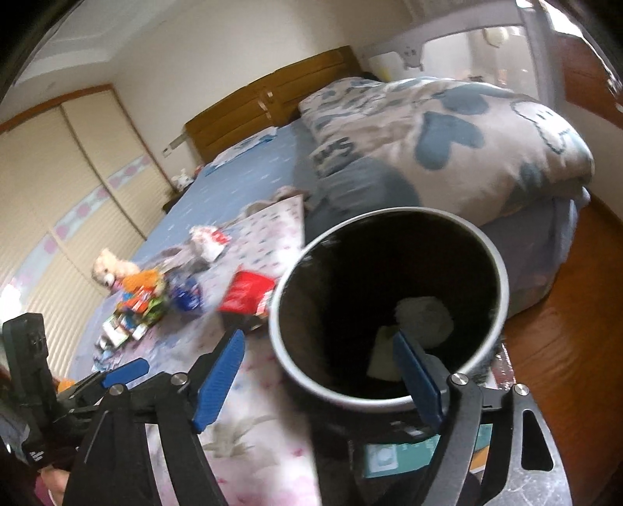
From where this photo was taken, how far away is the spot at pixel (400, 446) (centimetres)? 26
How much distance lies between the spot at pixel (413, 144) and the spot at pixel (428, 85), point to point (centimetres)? 47
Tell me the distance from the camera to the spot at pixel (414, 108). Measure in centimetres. 38
